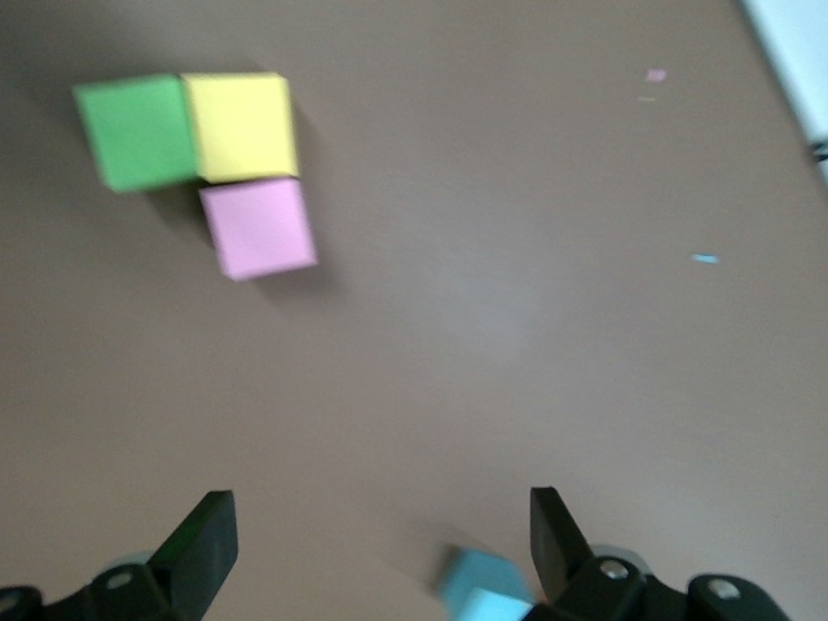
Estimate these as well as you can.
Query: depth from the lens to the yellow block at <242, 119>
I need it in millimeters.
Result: 328 mm
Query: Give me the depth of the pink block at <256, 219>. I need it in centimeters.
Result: 34.2 cm
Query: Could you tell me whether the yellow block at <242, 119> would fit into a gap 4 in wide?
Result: Yes
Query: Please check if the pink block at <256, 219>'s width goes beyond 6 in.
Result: No
